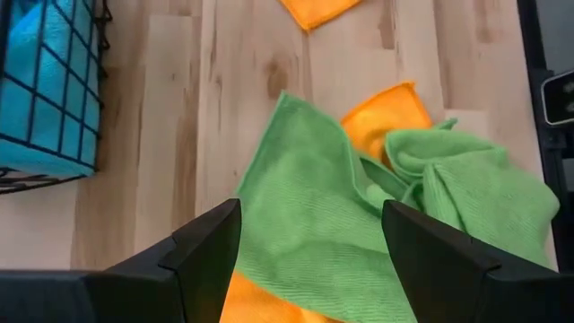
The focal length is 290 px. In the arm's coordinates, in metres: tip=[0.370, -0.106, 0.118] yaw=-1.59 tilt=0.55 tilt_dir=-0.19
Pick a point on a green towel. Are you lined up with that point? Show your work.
Green towel: at (314, 215)
Spot straight below the gripper: (287, 218)
Gap right in the picture ≈ 0.020 m
Gap up in the picture ≈ 0.002 m
Picture right, in the arm's axes = (cos(yaw), sin(yaw)) = (cos(-1.59), sin(-1.59)) = (-0.019, -1.000)
Picture up, in the arm's axes = (-sin(yaw), cos(yaw)) = (1.000, -0.019)
Move = gap right × picture right + gap up × picture up = 0.020 × (-0.019, -1.000) + 0.002 × (1.000, -0.019) = (0.002, -0.020) m
New position = tip + move = (0.370, -0.106) + (0.002, -0.020) = (0.372, -0.126) m
Length of the move = √(0.002² + (-0.020)²) = 0.02010 m
Lined up (within 0.02 m)? 0.02010 ≥ 0.02, so no
